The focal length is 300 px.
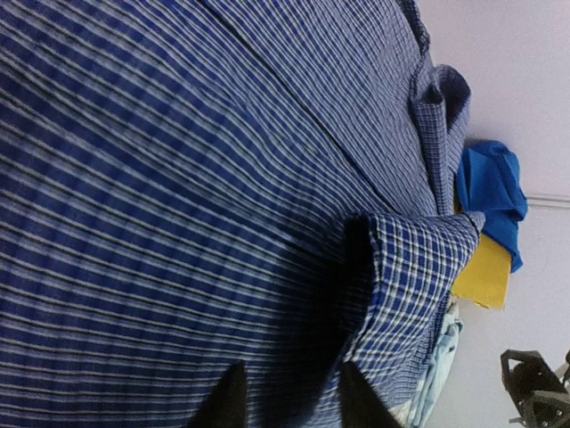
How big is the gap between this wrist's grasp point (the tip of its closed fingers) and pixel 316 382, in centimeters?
9.1

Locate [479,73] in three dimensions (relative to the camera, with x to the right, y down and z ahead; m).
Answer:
(0.295, -0.228, 0.367)

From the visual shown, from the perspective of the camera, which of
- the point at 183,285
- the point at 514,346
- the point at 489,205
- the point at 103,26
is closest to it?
the point at 103,26

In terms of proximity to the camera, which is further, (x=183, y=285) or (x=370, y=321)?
(x=370, y=321)

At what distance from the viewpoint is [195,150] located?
9.8 cm

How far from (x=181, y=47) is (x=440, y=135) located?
263mm

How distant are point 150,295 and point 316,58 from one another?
14.2cm

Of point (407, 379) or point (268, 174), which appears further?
point (407, 379)

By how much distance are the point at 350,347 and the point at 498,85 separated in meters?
0.476

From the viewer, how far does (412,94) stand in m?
0.256

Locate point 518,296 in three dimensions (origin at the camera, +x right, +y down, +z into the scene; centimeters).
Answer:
(59.5, 19.9, 61.2)

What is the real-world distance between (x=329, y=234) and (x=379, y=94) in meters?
0.124

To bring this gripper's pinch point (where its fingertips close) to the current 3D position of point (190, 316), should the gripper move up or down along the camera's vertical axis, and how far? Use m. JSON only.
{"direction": "up", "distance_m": 0.018}

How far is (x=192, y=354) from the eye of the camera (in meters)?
0.104

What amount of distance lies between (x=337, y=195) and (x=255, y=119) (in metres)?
0.073

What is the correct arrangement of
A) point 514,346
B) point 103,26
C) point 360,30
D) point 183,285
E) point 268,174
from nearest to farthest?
point 103,26
point 183,285
point 268,174
point 360,30
point 514,346

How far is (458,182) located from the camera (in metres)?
0.470

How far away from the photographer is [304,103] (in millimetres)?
142

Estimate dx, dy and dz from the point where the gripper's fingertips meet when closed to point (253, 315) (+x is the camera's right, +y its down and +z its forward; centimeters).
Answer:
(-1.7, -1.1, 3.4)

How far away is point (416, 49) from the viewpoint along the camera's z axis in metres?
0.249

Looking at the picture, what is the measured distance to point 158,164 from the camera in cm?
8.9

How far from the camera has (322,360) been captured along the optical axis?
0.172 metres

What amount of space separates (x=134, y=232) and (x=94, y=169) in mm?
23

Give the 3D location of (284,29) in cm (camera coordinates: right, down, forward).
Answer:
(-0.3, -9.3, 12.8)

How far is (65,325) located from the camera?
0.222ft

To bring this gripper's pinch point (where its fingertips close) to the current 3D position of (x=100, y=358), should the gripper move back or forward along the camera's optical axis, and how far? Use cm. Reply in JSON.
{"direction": "back", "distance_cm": 1.7}
